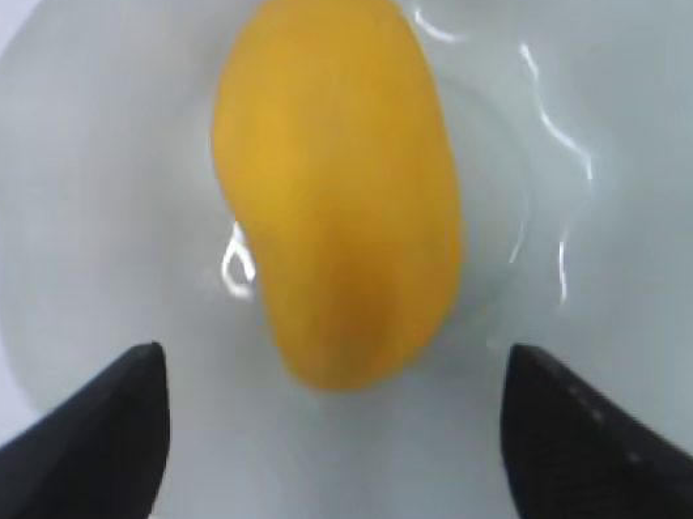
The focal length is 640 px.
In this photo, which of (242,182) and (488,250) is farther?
(488,250)

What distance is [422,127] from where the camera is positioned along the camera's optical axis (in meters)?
0.15

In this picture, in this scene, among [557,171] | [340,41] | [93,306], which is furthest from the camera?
[557,171]

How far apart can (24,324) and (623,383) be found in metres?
0.17

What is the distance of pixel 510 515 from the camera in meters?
0.20

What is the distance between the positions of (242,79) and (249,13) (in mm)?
21

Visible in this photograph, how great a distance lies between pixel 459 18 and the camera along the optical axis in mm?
179

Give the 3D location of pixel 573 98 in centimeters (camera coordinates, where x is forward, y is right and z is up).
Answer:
(18.4, 6.4, 4.6)

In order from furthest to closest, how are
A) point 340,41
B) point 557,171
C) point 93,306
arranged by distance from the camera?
1. point 557,171
2. point 93,306
3. point 340,41

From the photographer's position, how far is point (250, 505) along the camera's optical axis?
202 mm

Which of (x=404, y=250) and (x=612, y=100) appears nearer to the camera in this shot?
(x=404, y=250)

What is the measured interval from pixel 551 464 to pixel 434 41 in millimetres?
126

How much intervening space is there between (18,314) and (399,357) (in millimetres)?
120

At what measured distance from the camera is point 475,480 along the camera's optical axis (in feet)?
0.67

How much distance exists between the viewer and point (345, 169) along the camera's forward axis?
14.4 cm

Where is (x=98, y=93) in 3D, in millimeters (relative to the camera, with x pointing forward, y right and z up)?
(156, -62, 41)

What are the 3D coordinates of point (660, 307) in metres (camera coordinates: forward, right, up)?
(0.176, 0.083, -0.012)

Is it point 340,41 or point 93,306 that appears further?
point 93,306

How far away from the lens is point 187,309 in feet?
0.63

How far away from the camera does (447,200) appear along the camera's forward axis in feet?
0.52

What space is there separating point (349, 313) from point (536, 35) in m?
0.09

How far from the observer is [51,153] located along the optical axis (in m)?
0.15
